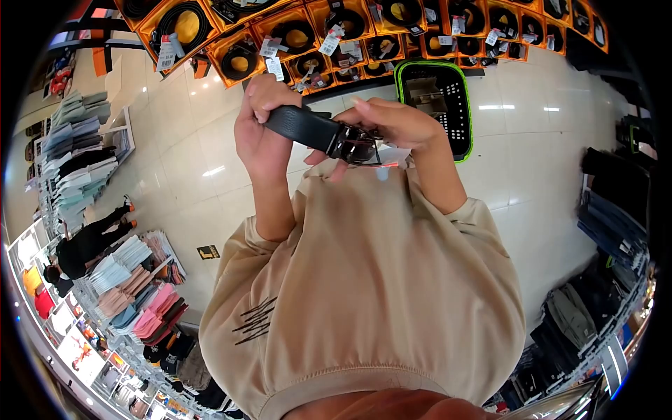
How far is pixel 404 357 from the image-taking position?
0.159 metres

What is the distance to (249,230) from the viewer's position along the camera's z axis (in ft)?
1.300

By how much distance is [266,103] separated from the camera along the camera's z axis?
18.7cm

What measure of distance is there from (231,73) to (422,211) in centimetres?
64.6

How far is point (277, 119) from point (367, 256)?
194 mm

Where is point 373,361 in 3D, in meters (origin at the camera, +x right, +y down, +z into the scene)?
(0.036, 0.132, 0.160)

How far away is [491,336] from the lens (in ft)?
0.556

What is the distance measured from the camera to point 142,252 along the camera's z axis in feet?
4.597

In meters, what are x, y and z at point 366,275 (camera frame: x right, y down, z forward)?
(0.038, 0.069, 0.241)

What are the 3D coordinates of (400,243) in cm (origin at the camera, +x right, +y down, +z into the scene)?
(9.1, 3.9, 28.2)

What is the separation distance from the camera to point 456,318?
0.189 m

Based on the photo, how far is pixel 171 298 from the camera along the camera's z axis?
164.7 cm

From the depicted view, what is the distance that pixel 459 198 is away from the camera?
316mm

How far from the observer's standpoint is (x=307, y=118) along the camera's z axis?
21.2cm
